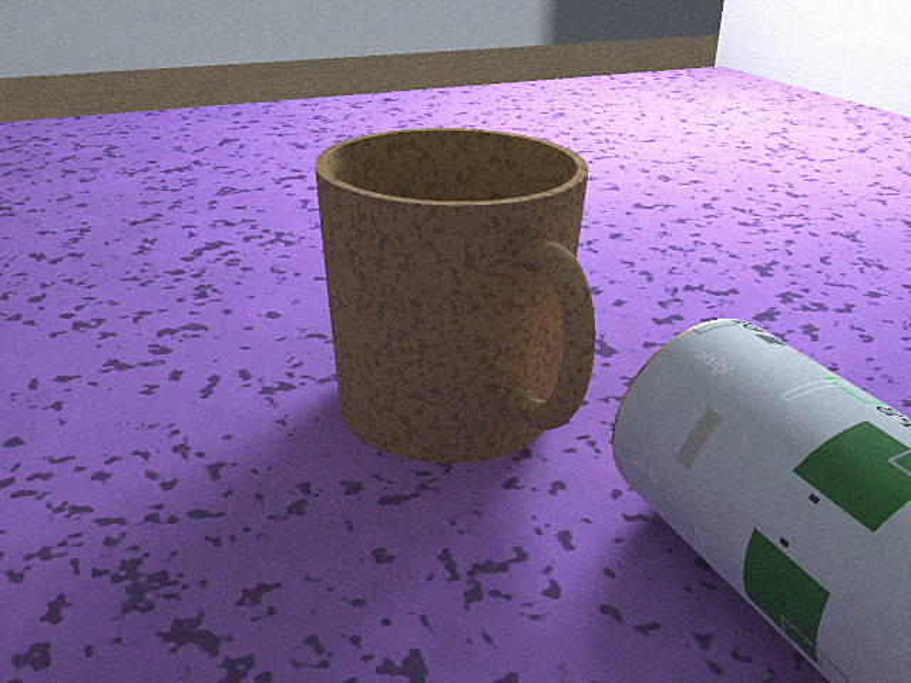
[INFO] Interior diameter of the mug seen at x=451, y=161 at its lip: 8.7 centimetres
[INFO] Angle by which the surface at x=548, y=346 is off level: 86 deg
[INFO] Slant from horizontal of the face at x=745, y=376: 20 deg
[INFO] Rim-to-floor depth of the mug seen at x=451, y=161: 9.5 centimetres
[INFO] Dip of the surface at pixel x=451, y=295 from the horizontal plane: 87 deg
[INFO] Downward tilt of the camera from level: 27 deg
